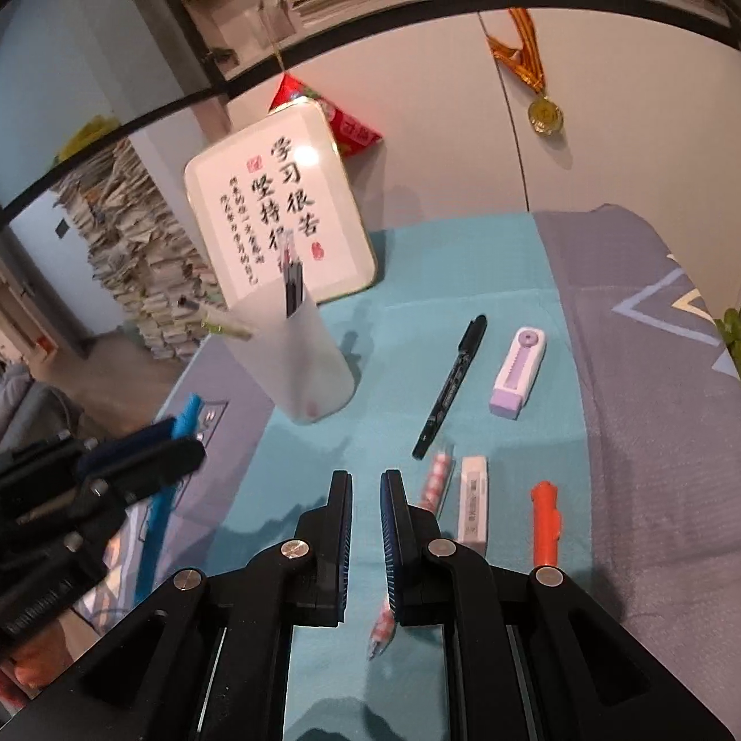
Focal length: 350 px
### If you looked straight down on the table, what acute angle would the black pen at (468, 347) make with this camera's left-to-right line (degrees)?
58°.

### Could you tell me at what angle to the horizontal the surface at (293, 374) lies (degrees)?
89°.

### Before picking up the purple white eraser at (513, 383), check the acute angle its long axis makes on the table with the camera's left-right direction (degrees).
55°.

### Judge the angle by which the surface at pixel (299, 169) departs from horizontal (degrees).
65°.

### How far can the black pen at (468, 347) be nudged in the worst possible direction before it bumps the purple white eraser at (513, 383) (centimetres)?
2.9cm.

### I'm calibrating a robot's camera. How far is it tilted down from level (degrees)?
43°.

